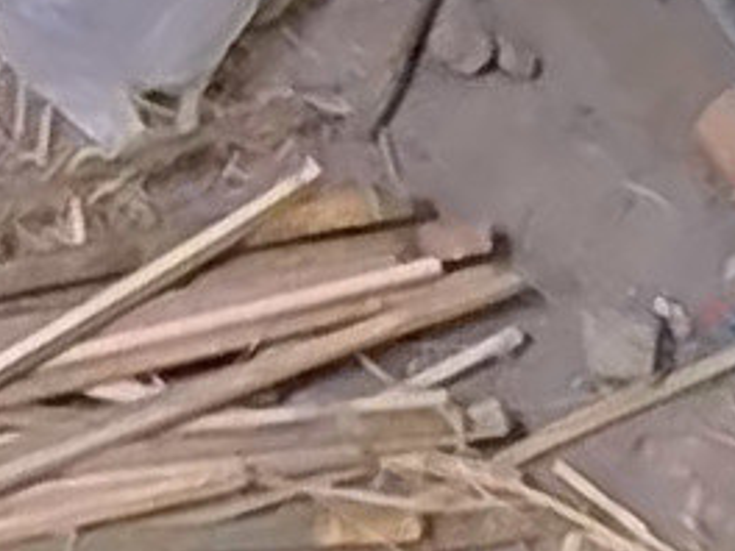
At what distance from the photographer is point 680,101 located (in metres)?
1.376

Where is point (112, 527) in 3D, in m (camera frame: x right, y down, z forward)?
(-0.157, 0.155, 1.132)

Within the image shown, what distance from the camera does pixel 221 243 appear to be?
1.248 m

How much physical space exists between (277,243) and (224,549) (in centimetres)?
22.2

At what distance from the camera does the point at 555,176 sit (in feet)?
4.409

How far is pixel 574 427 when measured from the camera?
3.985 ft

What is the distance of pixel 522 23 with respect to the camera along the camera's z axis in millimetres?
1447

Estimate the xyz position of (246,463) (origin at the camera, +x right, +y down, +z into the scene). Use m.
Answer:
(-0.076, 0.118, 1.165)

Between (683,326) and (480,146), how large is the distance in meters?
0.211

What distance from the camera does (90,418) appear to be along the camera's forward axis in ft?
3.864

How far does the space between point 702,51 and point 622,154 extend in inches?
5.31

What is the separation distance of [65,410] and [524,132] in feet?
1.352

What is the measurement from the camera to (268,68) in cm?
139.6

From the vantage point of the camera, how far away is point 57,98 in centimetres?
134.3

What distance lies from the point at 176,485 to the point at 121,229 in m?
0.220

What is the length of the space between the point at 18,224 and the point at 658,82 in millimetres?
485

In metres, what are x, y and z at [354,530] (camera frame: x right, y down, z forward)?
(-0.008, 0.158, 1.151)

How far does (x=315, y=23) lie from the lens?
1436mm
